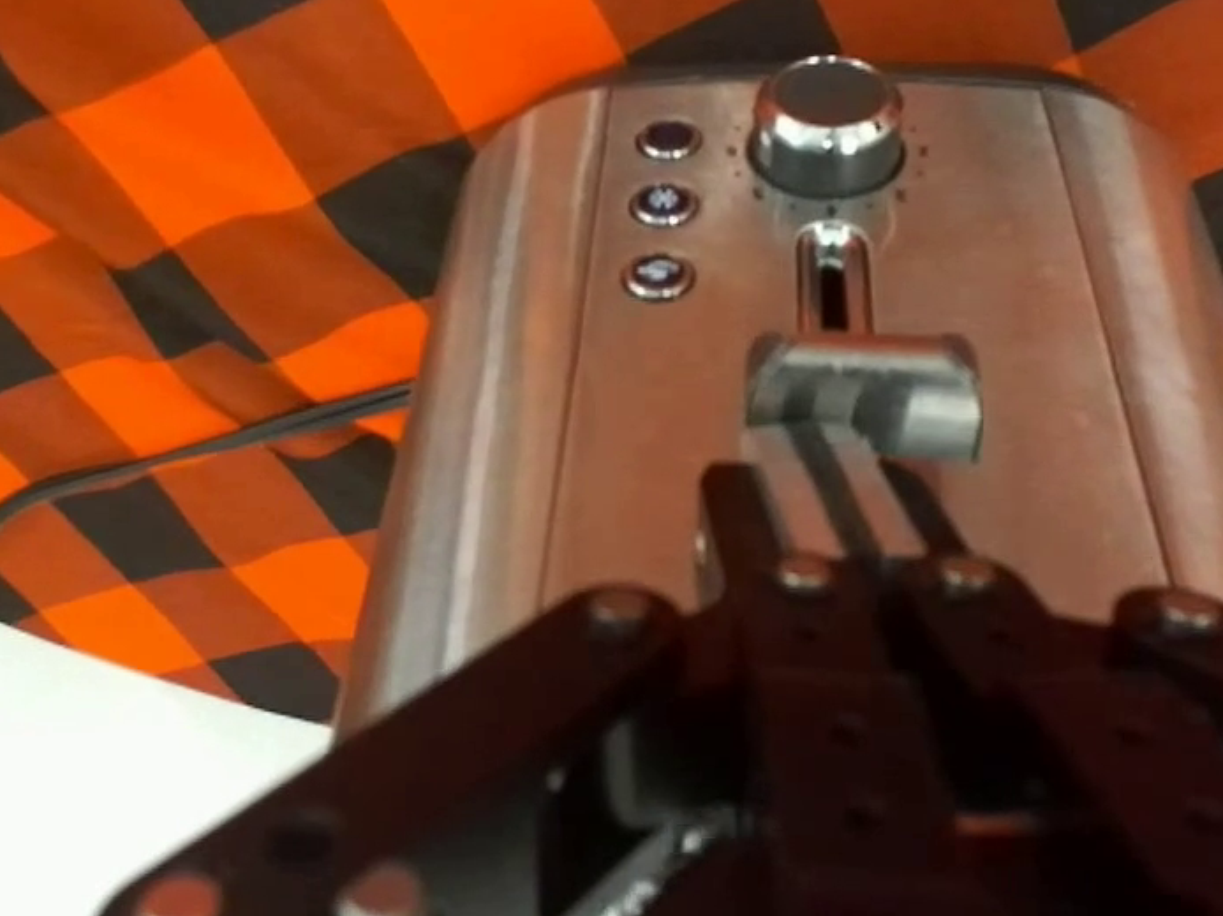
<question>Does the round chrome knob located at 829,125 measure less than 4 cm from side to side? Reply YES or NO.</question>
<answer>YES</answer>
